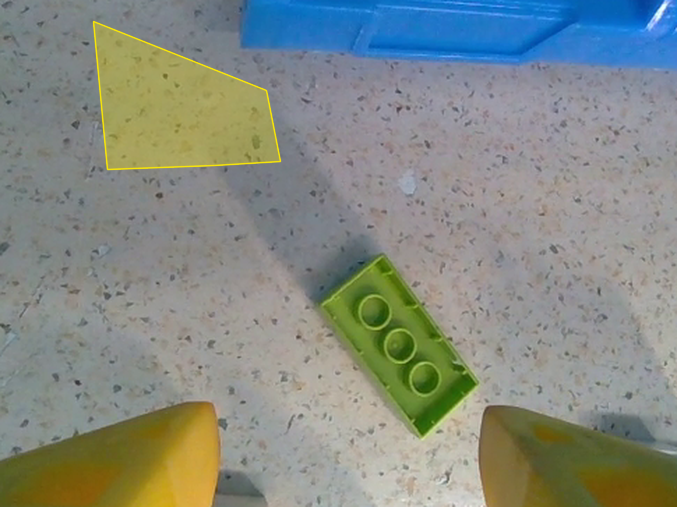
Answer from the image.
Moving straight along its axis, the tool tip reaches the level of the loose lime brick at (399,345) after 9.8 cm.
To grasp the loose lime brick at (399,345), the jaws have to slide right.
